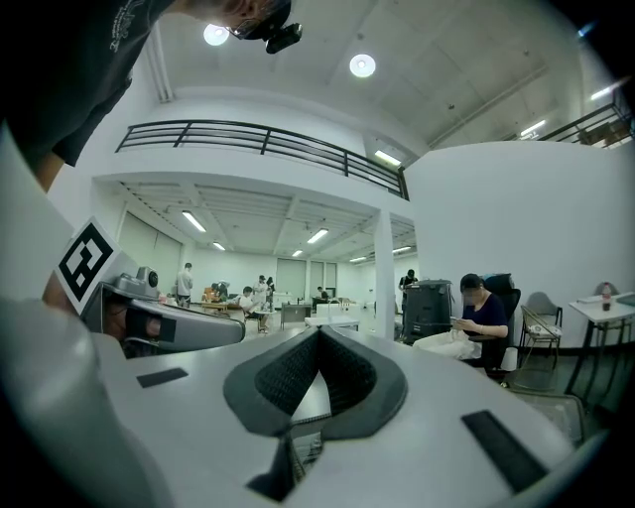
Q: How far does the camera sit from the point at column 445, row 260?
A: 2.02m
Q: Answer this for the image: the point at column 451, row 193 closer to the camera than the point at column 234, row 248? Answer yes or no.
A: yes
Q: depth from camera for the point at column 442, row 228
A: 2.13m
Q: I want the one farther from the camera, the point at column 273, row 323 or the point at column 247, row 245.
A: the point at column 247, row 245
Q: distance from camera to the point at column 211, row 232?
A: 4.07m
